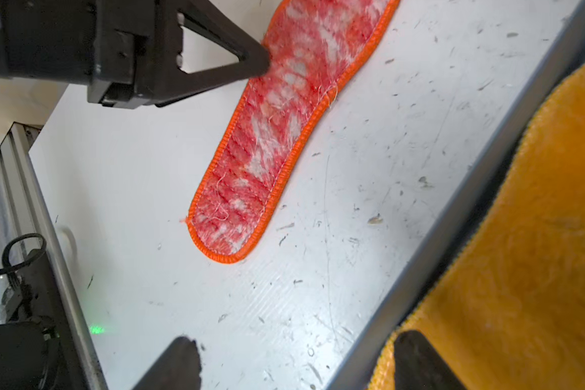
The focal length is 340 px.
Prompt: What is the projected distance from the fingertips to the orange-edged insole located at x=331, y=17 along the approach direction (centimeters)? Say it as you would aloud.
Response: nineteen centimetres

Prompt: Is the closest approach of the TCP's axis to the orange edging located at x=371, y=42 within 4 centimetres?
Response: nope

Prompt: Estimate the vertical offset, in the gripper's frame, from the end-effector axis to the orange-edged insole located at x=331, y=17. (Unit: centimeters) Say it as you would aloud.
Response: up by seven centimetres

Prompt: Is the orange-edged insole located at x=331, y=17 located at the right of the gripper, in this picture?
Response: yep

